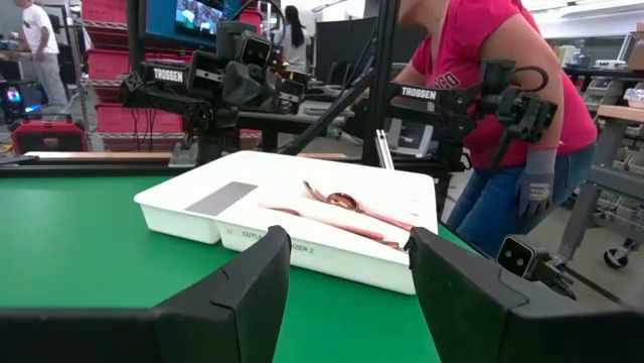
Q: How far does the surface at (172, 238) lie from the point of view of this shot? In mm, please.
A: Around 436 millimetres.
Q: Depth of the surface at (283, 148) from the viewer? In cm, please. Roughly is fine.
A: That's 73 centimetres.
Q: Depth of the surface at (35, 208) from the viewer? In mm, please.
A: Close to 483 millimetres.
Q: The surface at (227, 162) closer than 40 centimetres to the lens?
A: no
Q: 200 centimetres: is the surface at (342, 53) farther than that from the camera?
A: yes
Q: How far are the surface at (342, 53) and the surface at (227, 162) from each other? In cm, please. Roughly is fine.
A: Approximately 231 centimetres.
